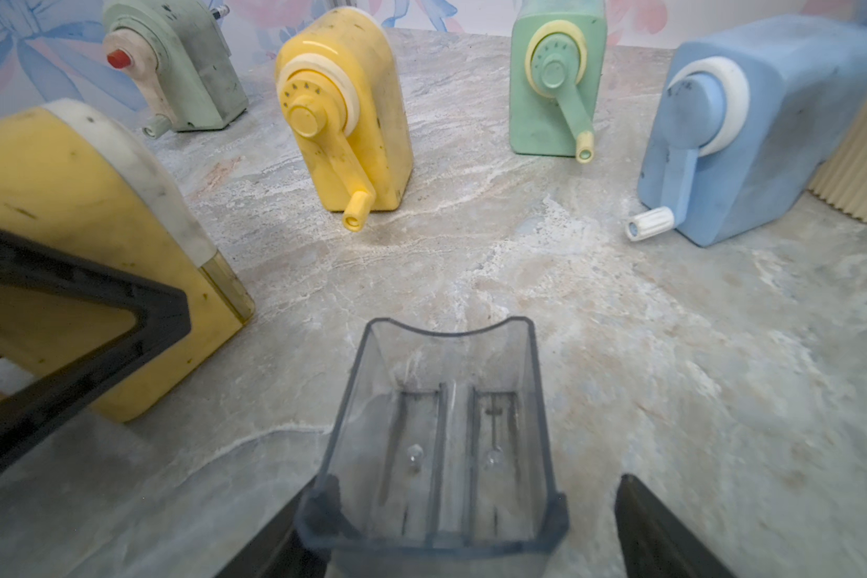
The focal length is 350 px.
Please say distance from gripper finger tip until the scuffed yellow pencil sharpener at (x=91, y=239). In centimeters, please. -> Around 13.5cm to the scuffed yellow pencil sharpener at (x=91, y=239).
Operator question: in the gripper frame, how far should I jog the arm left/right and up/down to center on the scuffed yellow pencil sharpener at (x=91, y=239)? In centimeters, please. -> Aligning the claw with the scuffed yellow pencil sharpener at (x=91, y=239) in the gripper's own frame takes 11.8cm to the left and 5.4cm up.
